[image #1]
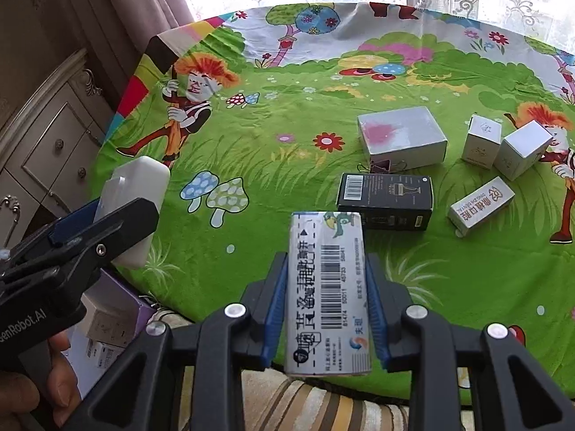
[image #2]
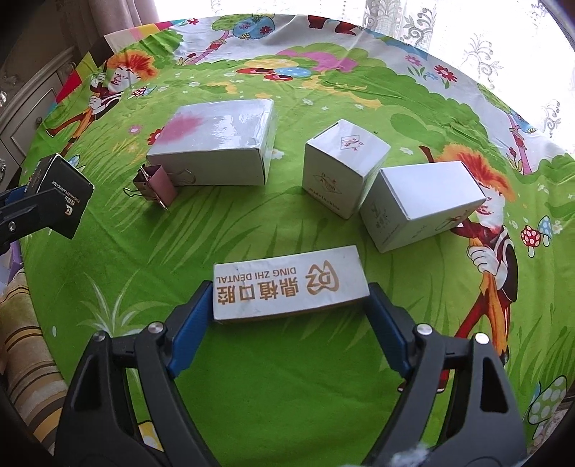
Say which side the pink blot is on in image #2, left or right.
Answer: Left
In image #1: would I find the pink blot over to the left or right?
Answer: Right
